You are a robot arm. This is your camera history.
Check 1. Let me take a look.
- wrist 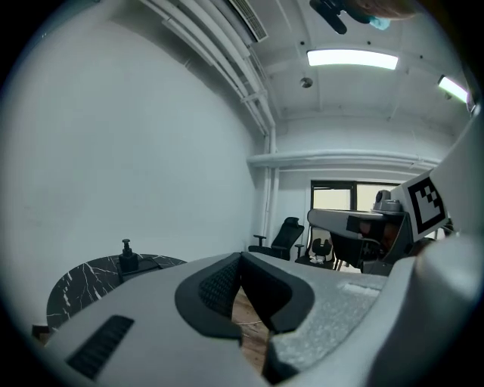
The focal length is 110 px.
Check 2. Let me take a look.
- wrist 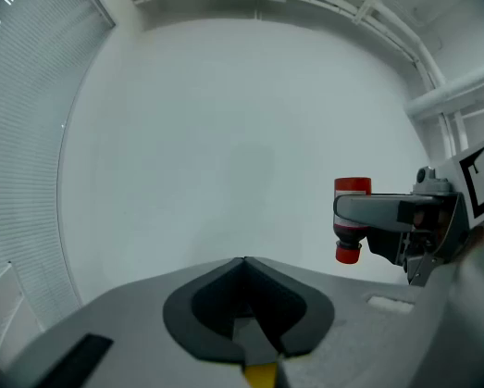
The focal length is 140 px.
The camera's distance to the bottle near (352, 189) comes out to 0.13 m.
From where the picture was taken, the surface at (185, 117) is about 0.72 m away.
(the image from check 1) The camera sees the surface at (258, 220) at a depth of 2.24 m.
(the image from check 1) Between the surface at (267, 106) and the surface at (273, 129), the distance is 0.47 m.
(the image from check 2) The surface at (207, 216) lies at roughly 0.73 m from the camera.
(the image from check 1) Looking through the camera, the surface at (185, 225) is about 1.05 m away.
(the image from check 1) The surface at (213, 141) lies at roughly 1.37 m from the camera.
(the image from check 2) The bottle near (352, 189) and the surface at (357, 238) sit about 0.05 m from each other.
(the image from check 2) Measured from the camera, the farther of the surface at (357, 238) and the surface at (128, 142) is the surface at (128, 142).
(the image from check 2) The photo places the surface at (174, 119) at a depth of 0.71 m.
